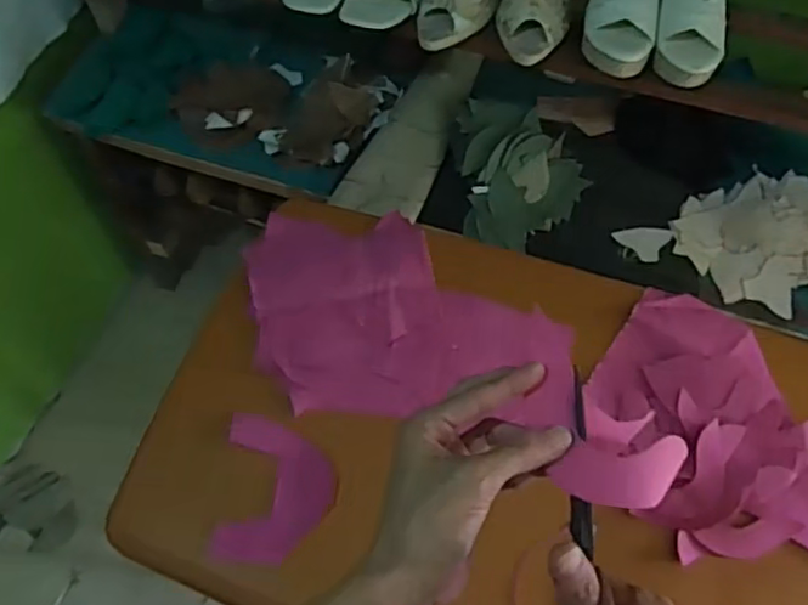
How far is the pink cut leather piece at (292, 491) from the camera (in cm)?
78.0
